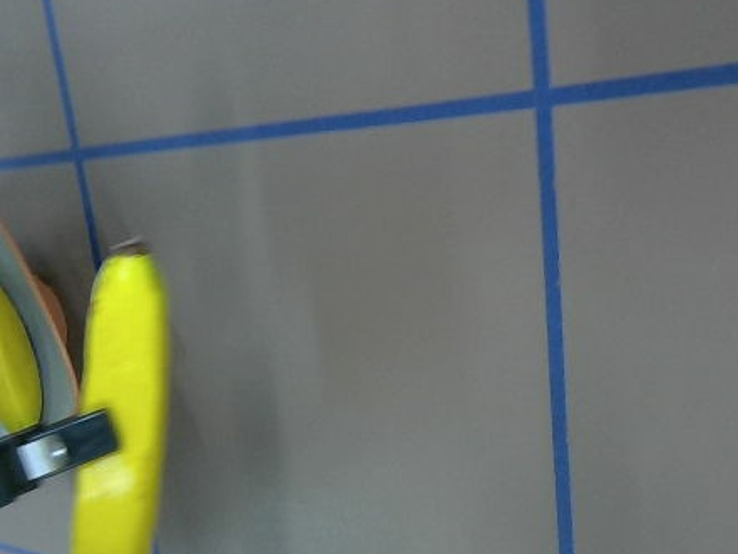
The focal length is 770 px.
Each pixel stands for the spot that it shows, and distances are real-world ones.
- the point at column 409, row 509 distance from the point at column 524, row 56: 0.314 meters
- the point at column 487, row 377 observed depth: 0.483 meters
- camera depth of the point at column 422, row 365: 0.508 meters
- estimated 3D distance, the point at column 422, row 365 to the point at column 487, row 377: 0.048 meters
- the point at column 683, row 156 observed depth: 0.392 meters
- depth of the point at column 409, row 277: 0.500 meters
